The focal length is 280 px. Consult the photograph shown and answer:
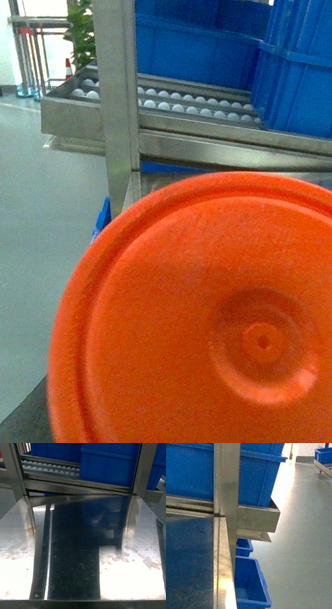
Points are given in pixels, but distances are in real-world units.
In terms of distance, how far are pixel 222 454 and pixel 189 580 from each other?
13.85 inches

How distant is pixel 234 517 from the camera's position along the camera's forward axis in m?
0.763

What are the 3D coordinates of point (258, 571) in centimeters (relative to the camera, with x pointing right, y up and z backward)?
(4.2, -21.2, -126.3)

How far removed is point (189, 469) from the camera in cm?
79.1

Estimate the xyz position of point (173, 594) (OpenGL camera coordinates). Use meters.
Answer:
(-0.125, -0.114, -0.431)

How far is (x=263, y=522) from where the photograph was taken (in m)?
0.845

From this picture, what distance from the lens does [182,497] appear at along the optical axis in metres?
0.785

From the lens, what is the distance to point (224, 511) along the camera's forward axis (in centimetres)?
75.4

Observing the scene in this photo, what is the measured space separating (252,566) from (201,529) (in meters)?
0.705

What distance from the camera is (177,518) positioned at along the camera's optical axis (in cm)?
73.4

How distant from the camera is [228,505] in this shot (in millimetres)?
747

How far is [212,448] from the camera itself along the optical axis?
2.498 feet

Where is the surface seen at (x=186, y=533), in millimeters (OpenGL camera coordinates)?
(-152, -19, -651)

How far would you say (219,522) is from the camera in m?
0.726
